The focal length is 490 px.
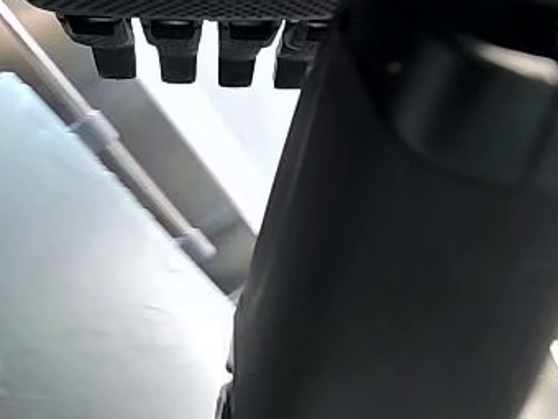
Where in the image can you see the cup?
(0, 283)

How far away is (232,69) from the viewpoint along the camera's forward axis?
147mm

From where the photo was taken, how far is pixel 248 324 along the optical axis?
6.6 centimetres

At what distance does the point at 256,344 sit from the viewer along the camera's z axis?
0.205ft

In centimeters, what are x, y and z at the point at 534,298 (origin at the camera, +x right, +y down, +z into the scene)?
(2.4, 0.8, 5.1)

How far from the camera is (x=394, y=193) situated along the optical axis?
0.045m

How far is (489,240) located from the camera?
4.7 cm

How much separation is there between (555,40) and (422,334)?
0.031 metres

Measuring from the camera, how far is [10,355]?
119 mm

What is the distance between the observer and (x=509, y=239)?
0.047 metres

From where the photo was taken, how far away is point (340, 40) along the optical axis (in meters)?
0.045

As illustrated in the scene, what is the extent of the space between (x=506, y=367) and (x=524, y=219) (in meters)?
0.019

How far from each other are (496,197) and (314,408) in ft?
0.104

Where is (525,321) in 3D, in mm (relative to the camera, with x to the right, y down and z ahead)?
(24, 11, 52)
